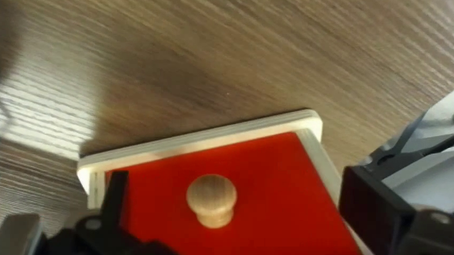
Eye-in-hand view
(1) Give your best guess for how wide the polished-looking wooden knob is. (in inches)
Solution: about 0.9 inches
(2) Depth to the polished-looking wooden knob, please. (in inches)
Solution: about 7.1 inches
